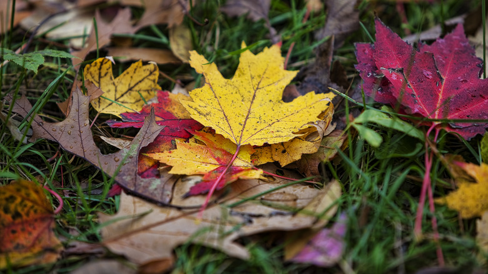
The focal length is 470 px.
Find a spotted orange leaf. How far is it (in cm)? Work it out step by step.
Position in the image: (209, 160)
Opposite edges: (147, 155), (261, 170)
Span in the image = √((261 - 147)² + (170 - 155)²) = 115 px
True span ≈ 7.5 cm
Distance from the camera = focal length × true span / span in the image = 470 × 7.5 / 115 = 30.7 cm
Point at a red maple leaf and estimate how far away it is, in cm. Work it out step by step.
Position in the image: (166, 136)
Opposite edges: (137, 172), (179, 97)
Span in the image = √((179 - 137)² + (172 - 97)²) = 86 px
True span ≈ 6.1 cm
Distance from the camera = focal length × true span / span in the image = 470 × 6.1 / 86 = 33.3 cm
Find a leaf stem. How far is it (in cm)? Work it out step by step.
Position in the image: (431, 197)
Opposite edges: (432, 124), (440, 265)
Span in the image = √((440 - 432)² + (265 - 124)²) = 141 px
True span ≈ 8.4 cm
Distance from the camera = focal length × true span / span in the image = 470 × 8.4 / 141 = 28.0 cm
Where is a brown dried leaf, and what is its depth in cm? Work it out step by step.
Position in the image: (215, 218)
Opposite edges: (102, 235), (339, 194)
Span in the image = √((339 - 102)² + (235 - 194)²) = 241 px
True span ≈ 13.9 cm
Distance from the camera = focal length × true span / span in the image = 470 × 13.9 / 241 = 27.1 cm
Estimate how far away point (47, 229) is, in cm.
27.5
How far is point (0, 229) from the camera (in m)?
0.266
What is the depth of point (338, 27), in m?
0.420
